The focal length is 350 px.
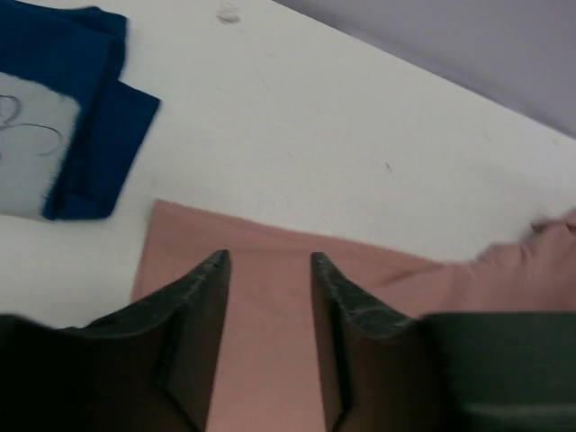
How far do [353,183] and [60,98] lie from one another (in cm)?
30.8

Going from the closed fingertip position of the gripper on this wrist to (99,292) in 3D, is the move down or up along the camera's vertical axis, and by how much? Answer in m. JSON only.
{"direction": "down", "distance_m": 0.049}

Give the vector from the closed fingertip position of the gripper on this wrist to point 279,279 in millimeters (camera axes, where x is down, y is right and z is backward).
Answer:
(44, 4, -211)

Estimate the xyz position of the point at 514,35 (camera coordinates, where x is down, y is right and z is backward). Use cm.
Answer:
(-22.4, 28.4, -42.5)

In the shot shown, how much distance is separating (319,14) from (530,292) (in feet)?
1.477

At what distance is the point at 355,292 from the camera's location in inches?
3.82

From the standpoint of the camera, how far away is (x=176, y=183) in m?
0.357

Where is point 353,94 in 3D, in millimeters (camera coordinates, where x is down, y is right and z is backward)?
(-157, 91, -445)

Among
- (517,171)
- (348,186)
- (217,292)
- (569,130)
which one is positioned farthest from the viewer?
(569,130)

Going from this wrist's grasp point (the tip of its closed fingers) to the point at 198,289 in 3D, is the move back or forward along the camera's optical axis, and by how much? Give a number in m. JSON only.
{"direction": "back", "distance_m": 0.049}

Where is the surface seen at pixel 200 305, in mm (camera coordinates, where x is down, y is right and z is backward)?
(25, -23, -101)

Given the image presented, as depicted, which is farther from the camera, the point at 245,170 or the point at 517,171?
the point at 517,171

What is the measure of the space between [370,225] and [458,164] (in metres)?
0.166

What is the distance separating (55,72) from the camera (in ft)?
1.054

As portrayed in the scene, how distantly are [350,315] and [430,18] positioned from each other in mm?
472

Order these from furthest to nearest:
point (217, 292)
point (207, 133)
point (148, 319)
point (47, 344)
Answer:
point (207, 133), point (217, 292), point (148, 319), point (47, 344)

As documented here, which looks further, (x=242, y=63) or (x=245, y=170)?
(x=242, y=63)

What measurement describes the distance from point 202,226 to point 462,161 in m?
0.350

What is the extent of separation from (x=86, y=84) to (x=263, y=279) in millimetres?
251

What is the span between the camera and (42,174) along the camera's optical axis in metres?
0.295

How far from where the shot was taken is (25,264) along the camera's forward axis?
0.303 m

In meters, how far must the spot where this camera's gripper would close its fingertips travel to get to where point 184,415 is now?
0.073

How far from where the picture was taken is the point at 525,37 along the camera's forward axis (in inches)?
16.66

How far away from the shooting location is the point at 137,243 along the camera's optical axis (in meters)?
0.332

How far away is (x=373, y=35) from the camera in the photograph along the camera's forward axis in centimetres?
47.5

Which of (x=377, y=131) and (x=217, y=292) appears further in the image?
(x=377, y=131)

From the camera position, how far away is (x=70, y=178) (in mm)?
318
